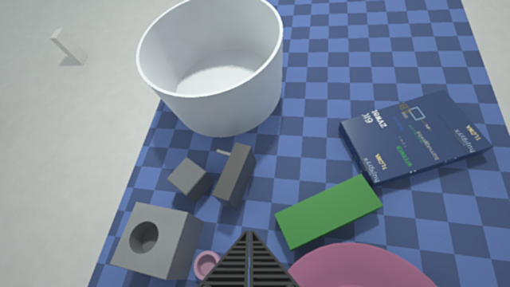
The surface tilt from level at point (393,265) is 26 degrees.
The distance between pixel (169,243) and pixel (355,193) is 220mm.
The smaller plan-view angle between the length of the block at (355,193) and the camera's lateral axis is 23 degrees.
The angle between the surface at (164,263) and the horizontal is 0 degrees.
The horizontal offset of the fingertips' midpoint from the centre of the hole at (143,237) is 140mm.
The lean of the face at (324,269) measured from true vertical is 64 degrees.
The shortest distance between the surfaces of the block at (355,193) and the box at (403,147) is 8mm.
